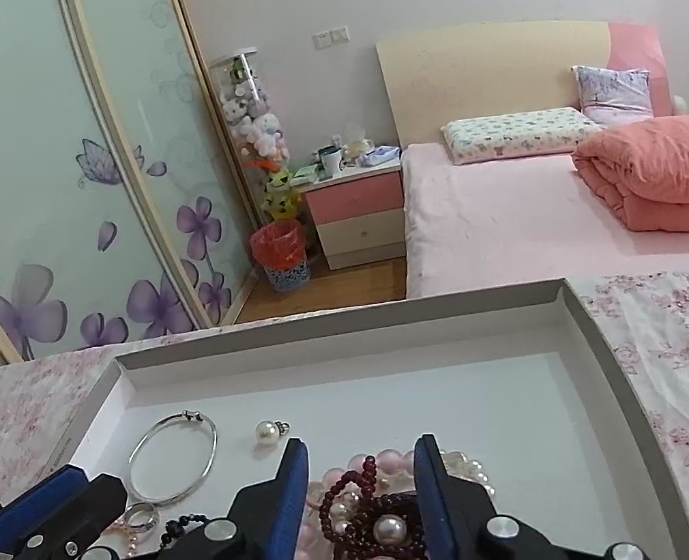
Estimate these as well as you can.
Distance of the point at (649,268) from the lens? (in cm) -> 74.8
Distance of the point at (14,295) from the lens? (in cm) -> 85.8
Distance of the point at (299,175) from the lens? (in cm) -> 193.7
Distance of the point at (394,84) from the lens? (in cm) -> 186.1
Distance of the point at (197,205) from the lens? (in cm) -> 180.7
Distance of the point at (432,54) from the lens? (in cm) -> 176.9
